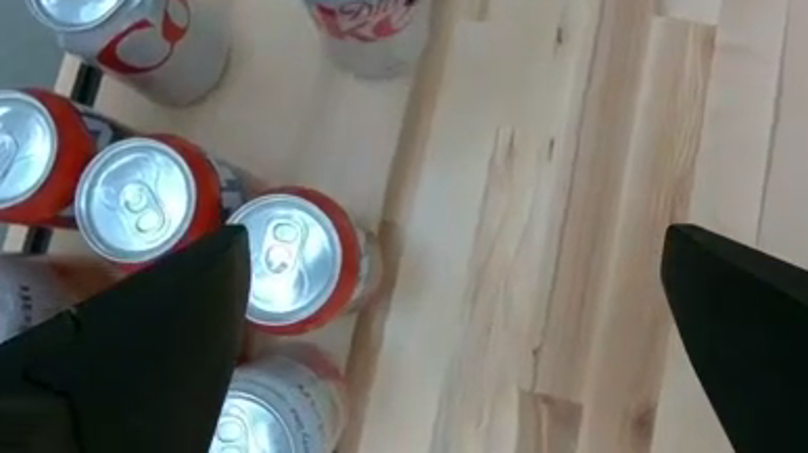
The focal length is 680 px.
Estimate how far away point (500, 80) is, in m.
0.464
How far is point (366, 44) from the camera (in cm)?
36.9
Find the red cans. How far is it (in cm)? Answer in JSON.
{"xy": [147, 207], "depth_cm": 29.6}
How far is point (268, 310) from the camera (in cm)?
28.3
